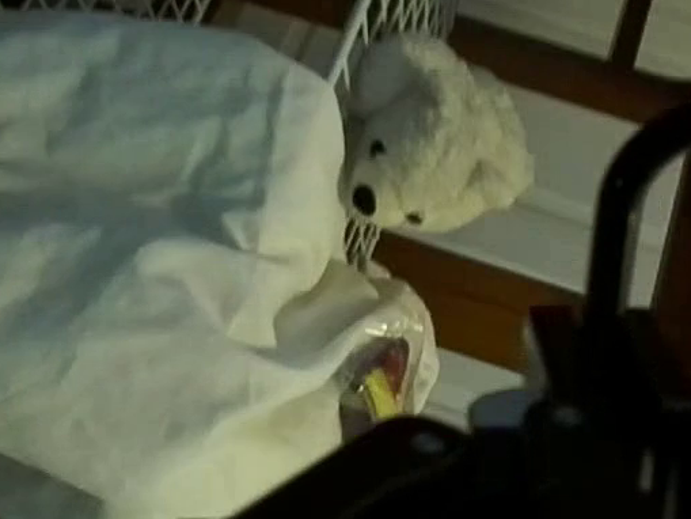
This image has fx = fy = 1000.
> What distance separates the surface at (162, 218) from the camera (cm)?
approx. 40.2 centimeters
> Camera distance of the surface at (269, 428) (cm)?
approx. 41.5 centimeters
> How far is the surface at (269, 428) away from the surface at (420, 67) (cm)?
approx. 19.0 centimeters
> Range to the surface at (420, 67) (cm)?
approx. 48.4 centimeters
